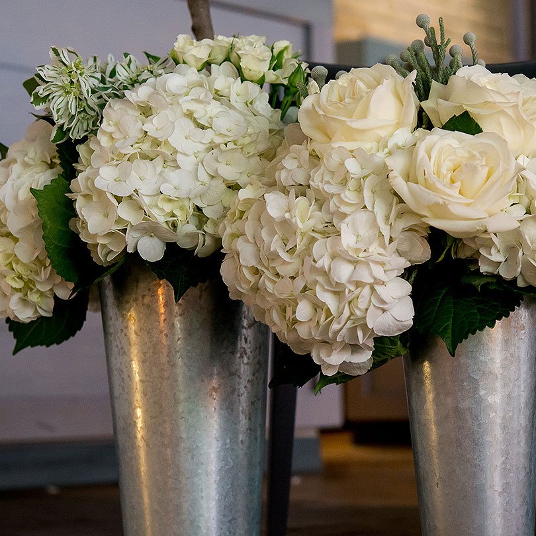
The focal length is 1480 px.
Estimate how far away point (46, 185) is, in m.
1.34
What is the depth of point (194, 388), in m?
1.37
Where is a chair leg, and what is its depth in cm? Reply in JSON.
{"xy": [280, 467], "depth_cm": 169.9}
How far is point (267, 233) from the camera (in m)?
1.22
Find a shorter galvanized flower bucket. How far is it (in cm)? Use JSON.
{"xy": [478, 457], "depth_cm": 126.2}
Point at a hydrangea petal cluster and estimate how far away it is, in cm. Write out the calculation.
Location: (325, 254)
Edge pixels: (293, 125), (353, 373)
Apparent size = √((353 − 293)² + (373 − 125)²) = 255 px
Real size ≈ 20.7 cm
Depth = focal length × real size / apparent size = 1480 × 20.7 / 255 = 120.1 cm
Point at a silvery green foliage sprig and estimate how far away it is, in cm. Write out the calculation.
Location: (85, 87)
Edge pixels: (34, 106), (169, 59)
Apparent size = √((169 − 34)² + (106 − 59)²) = 143 px
Real size ≈ 12.9 cm
Depth = focal length × real size / apparent size = 1480 × 12.9 / 143 = 133.5 cm
